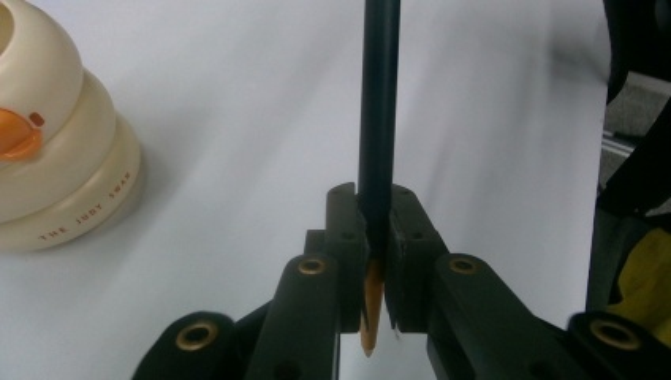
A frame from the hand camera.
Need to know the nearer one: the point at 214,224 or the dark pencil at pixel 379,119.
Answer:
the dark pencil at pixel 379,119
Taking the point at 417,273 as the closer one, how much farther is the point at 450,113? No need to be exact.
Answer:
19cm
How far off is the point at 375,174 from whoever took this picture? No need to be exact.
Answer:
9cm
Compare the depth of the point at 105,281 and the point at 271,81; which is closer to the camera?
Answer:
the point at 105,281
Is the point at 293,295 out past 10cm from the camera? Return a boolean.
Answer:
false
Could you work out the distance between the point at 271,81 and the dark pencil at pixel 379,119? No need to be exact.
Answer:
21cm
